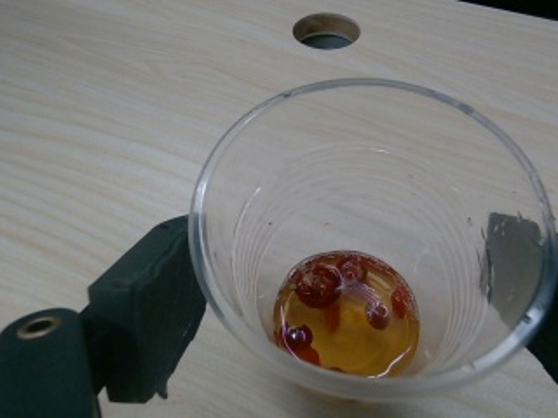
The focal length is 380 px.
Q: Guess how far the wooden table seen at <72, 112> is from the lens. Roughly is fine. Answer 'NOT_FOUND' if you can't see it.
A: That's 240 mm.
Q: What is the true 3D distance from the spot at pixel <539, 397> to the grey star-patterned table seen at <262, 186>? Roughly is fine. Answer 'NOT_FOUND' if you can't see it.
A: NOT_FOUND
